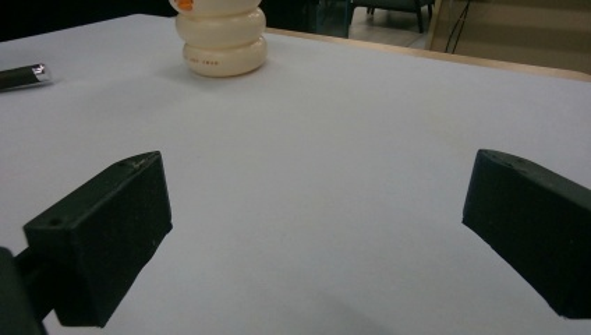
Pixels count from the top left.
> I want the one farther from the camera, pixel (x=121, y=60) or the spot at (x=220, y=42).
pixel (x=121, y=60)
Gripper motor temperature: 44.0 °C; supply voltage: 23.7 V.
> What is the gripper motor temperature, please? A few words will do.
44.0 °C
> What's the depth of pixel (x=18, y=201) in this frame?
about 19.6 centimetres
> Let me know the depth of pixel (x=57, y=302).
about 5.9 centimetres
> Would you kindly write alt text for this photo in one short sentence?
Two dark gripper fingers reach over a white table with a cream ridged container near the far edge.
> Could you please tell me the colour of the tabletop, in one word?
White
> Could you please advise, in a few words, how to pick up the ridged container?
Grip its sides gently, keeping it upright.
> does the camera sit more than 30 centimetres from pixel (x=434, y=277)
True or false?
false
